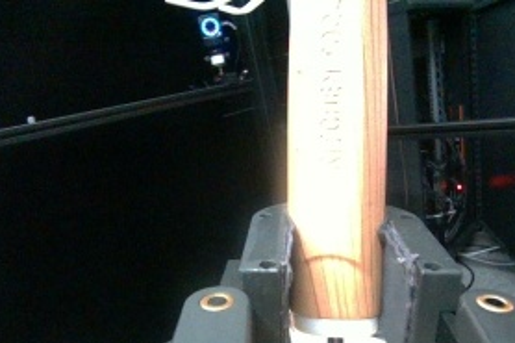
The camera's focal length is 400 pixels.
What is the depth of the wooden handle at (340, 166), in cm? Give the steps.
Physical size ≈ 2.4 cm
Opposite edges: (288, 166), (384, 166)
Size in pixels = 384 - 288 = 96 px
Depth = focal length * physical size / size in pixels = 400 * 2.4 / 96 = 10.0 cm
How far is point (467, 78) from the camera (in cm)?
166.9
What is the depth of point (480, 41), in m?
1.54
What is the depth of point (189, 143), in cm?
136.4
